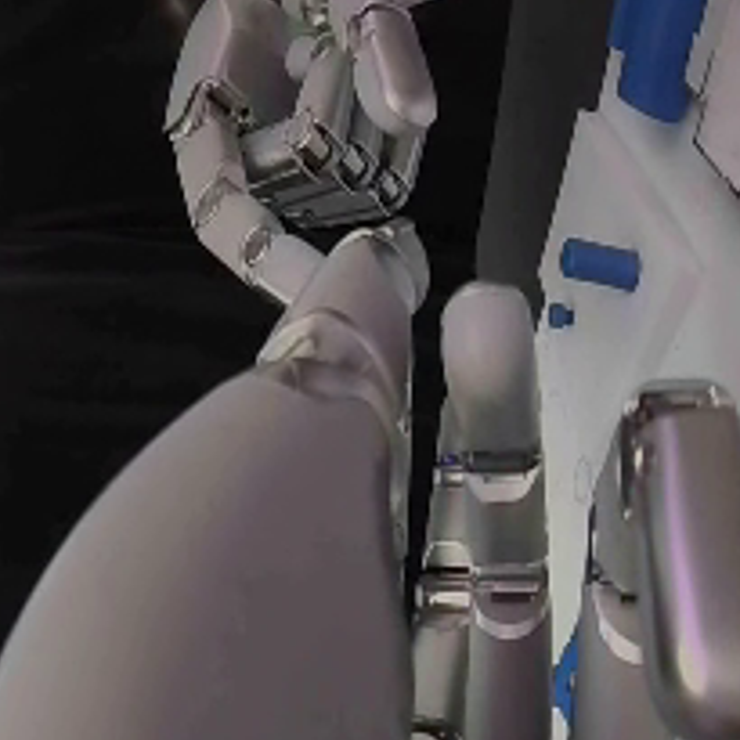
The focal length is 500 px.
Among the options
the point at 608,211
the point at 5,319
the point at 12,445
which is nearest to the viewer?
the point at 608,211

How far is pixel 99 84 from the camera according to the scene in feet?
3.71

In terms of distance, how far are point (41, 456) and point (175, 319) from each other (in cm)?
40.3

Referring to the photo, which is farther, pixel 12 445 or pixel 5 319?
pixel 5 319

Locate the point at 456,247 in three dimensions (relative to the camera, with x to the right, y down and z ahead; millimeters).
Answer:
(241, -273, 1347)

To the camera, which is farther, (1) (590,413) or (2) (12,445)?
(2) (12,445)

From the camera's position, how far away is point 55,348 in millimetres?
1043

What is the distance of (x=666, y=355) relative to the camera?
0.21 m

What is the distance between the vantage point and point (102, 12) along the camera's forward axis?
101.9cm

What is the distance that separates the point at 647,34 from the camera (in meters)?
0.19

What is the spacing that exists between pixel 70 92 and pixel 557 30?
128.6 centimetres

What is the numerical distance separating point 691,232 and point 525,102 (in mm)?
366

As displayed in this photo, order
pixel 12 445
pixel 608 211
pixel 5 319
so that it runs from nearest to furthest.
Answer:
pixel 608 211 < pixel 12 445 < pixel 5 319

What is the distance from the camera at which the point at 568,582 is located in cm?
29.1

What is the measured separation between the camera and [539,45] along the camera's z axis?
46.0 centimetres

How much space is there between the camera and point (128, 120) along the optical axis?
1.19m

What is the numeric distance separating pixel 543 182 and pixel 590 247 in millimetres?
255

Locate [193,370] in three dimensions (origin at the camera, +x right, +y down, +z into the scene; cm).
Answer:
(-38.0, -0.5, 100.9)

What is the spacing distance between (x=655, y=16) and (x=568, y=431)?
0.21 metres

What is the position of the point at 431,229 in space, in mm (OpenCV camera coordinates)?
(171, -311, 1342)

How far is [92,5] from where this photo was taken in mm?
1005

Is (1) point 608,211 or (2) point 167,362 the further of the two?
(2) point 167,362

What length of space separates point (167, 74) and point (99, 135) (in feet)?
1.01
